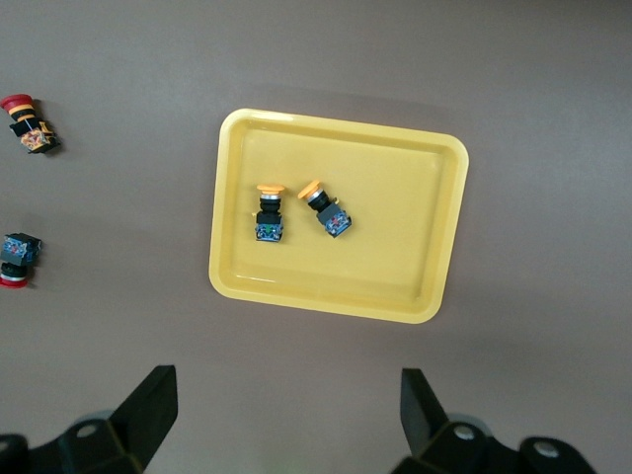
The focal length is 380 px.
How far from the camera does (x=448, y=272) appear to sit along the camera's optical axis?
554 mm

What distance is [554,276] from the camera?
54.7 centimetres

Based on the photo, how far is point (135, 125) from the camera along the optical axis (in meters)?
0.542

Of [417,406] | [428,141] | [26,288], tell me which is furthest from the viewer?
[26,288]

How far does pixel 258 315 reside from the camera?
1.915 feet

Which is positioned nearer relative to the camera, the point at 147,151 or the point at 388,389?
the point at 147,151

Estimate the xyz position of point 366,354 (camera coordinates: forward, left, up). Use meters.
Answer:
(0.584, -0.074, -0.177)

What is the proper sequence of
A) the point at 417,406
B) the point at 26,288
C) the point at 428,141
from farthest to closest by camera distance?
the point at 26,288, the point at 428,141, the point at 417,406

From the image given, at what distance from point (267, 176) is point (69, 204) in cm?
30.3

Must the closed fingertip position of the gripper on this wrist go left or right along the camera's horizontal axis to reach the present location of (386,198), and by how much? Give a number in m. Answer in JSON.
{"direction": "right", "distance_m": 0.107}

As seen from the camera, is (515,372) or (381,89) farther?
(515,372)

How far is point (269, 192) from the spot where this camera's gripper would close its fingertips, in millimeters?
389

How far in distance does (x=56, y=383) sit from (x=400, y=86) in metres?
0.711

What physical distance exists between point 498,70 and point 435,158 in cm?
13.8

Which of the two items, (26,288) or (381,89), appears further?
(26,288)

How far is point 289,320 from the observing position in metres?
0.582

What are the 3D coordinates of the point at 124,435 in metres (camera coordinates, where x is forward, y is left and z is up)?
(0.112, 0.057, -0.059)

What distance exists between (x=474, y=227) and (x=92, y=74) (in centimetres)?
58.1

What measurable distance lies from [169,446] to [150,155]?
1.563 ft

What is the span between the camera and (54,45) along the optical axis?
0.528 meters

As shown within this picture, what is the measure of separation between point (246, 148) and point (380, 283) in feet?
0.902

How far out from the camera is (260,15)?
50.7cm

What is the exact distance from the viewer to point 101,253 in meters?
0.579

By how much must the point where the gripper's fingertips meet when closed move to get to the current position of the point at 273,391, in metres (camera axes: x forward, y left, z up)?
(0.441, 0.061, -0.183)

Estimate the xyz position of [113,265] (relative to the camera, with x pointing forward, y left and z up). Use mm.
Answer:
(582, 315, -41)

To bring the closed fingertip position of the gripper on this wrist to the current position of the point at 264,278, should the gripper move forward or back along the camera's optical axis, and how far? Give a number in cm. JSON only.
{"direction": "forward", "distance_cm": 40.9}

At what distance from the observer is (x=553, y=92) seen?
1.653 ft
